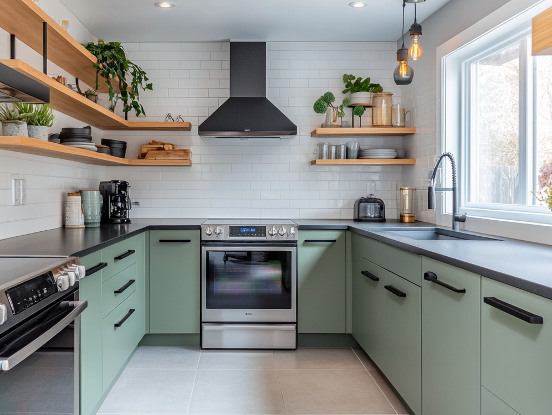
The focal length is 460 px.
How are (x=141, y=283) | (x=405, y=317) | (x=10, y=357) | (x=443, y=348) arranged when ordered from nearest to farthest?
(x=10, y=357)
(x=443, y=348)
(x=405, y=317)
(x=141, y=283)

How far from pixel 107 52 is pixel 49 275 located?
6.57 ft

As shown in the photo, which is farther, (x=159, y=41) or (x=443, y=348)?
(x=159, y=41)

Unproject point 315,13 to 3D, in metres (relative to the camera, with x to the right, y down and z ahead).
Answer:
(0.29, -1.43, 3.35)

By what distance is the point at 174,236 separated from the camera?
3.35 meters

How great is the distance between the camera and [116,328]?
259cm

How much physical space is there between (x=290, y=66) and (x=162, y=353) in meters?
2.59

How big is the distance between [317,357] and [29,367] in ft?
7.30

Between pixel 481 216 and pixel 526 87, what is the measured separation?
0.81 m

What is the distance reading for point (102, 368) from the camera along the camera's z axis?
7.67 ft

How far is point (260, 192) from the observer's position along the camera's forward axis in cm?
406

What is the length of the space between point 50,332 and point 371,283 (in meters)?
1.99

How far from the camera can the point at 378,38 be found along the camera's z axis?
3965 millimetres

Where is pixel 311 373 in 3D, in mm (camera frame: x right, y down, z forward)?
(225, 1062, 2997)

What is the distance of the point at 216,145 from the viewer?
4004 mm

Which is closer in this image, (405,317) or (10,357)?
(10,357)

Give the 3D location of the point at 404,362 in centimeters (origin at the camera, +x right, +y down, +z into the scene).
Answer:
(65, 79, 240)

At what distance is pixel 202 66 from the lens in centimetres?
397

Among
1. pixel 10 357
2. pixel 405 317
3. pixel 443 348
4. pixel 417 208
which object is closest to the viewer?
pixel 10 357

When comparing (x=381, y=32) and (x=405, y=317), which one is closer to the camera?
(x=405, y=317)

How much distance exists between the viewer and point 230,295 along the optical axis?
11.1ft

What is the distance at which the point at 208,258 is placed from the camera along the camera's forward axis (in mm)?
3339

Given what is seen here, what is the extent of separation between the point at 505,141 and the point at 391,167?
140 cm
